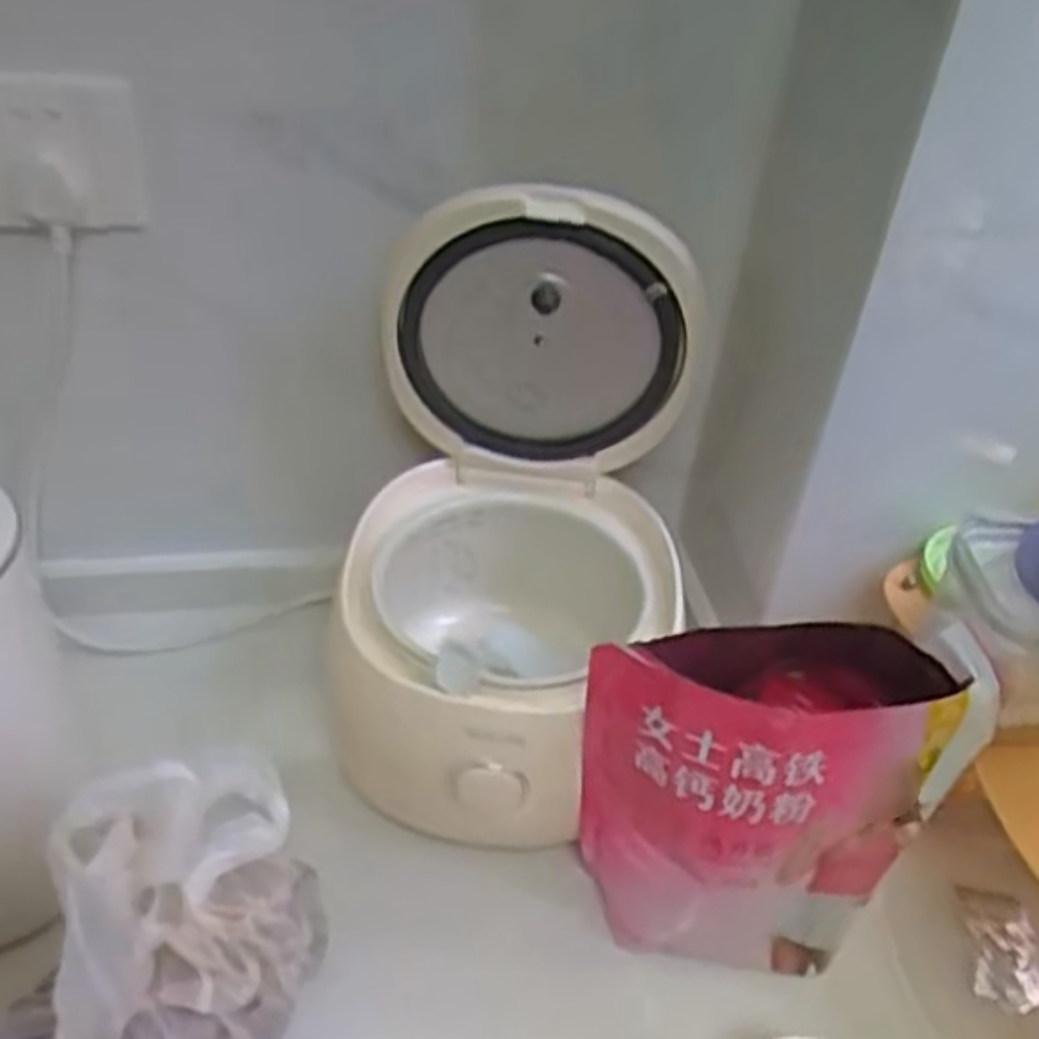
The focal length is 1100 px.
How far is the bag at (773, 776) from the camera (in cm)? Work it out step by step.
Opposite edges: (584, 707), (966, 707)
Actual size ~ 21.2 cm
Size in pixels = 966 - 584 = 382 px
Distance from the camera = focal length * actual size / size in pixels = 1100 * 21.2 / 382 = 61.0 cm
